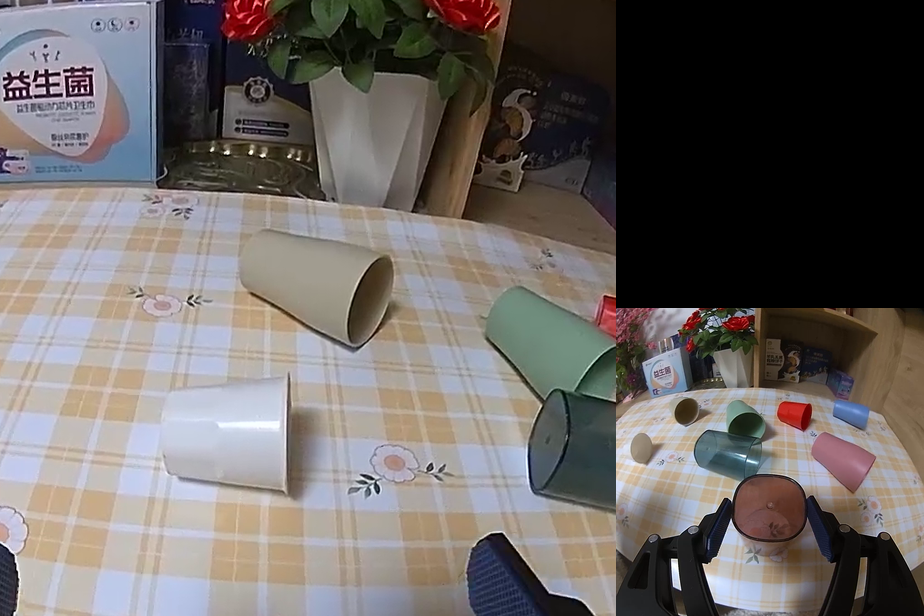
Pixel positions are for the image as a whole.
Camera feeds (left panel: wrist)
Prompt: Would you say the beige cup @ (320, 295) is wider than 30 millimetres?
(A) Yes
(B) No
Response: (A)

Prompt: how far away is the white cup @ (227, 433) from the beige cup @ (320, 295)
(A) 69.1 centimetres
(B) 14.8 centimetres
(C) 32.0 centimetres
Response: (B)

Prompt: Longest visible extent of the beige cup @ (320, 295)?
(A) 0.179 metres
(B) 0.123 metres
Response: (B)

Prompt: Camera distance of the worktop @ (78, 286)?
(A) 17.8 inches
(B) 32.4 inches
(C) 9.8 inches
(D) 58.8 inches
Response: (A)

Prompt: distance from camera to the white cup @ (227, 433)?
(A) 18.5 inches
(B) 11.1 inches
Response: (B)

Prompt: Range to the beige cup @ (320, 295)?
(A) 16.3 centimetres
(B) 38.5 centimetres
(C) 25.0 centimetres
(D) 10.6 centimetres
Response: (B)

